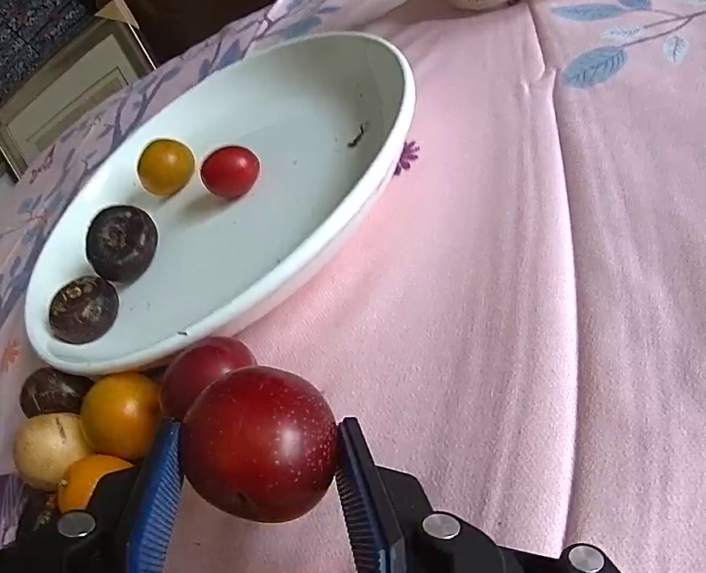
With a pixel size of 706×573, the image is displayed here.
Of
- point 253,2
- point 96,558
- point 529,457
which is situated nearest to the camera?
point 96,558

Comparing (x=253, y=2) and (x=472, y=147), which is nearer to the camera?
(x=472, y=147)

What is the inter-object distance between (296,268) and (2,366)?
0.907ft

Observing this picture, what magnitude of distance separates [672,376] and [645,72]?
146 mm

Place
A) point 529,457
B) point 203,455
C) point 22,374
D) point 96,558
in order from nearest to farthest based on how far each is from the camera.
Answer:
point 96,558 < point 203,455 < point 529,457 < point 22,374

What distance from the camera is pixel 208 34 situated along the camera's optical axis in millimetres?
1050

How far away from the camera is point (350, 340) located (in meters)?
0.182

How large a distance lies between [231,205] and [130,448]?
0.470ft

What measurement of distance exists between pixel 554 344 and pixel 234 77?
0.290m

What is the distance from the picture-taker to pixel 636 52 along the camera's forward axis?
196 mm

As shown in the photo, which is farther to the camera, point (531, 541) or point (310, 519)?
point (310, 519)

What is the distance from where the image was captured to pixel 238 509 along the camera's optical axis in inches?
3.92

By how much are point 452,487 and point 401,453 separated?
2.0cm

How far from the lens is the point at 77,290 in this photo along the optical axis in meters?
0.231

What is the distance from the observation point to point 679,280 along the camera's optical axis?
131mm

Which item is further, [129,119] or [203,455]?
[129,119]

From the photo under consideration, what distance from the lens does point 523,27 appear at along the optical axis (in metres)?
0.257

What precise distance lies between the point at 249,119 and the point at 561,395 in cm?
26.6

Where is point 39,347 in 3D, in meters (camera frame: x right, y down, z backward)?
(-0.152, 0.030, -0.208)

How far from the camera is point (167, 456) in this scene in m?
0.094

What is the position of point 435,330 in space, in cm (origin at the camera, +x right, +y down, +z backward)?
(2.9, 1.5, -16.9)

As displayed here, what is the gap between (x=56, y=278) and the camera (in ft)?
0.895

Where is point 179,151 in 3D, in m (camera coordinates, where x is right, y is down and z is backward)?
(-0.105, -0.086, -0.289)
